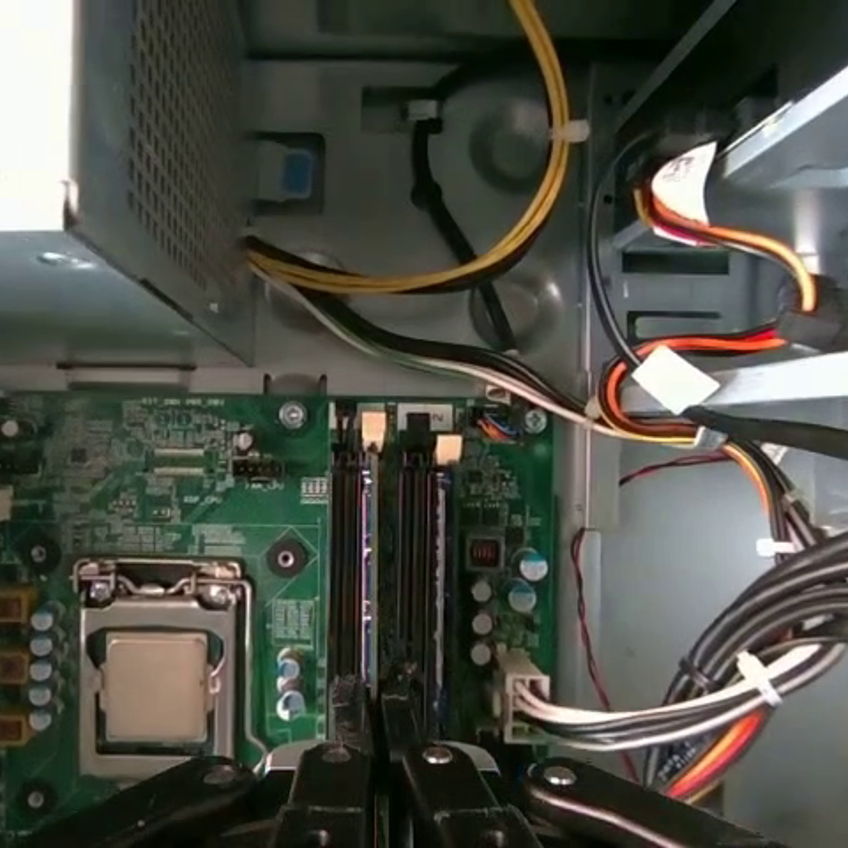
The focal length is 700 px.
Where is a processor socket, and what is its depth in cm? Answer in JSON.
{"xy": [161, 682], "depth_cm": 20.5}
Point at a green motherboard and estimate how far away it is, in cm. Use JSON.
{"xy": [175, 479], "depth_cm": 21.1}
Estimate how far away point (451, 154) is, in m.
0.221
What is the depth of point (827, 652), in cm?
15.1
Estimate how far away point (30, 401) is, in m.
0.212
